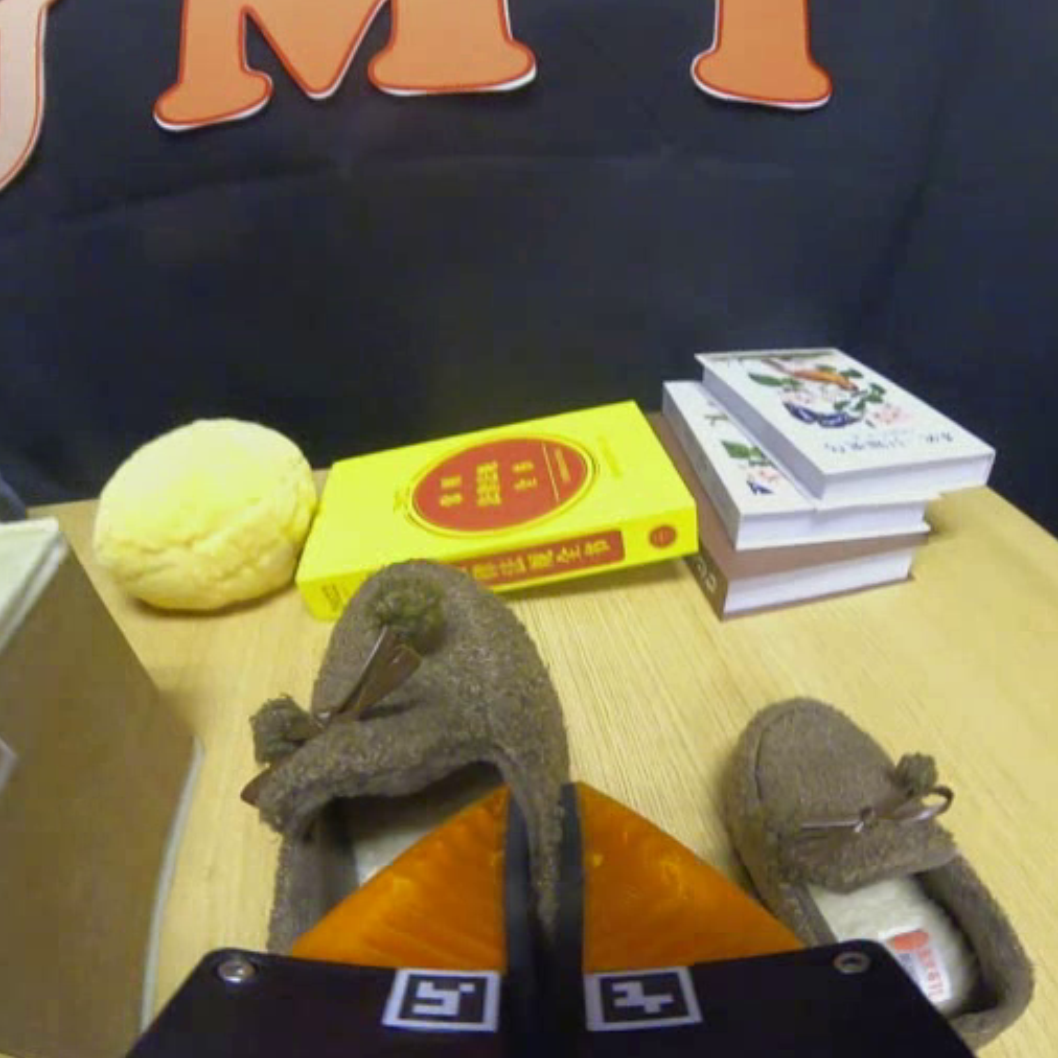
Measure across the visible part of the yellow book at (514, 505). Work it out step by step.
True span ≈ 25.8 cm
Endpoints: (303, 545), (679, 474)
Apparent span = √((679 − 303)² + (545 − 474)²) = 383 px
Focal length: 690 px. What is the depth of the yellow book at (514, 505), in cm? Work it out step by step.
Depth = focal length × true span ÷ apparent span = 690 × 25.8 ÷ 383 = 46.5 cm
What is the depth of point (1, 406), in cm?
62.3
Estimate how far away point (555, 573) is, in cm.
43.3
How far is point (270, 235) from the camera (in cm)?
56.6
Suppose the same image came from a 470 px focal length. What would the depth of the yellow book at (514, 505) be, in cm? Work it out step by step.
Depth = focal length × true span ÷ apparent span = 470 × 25.8 ÷ 383 = 31.7 cm
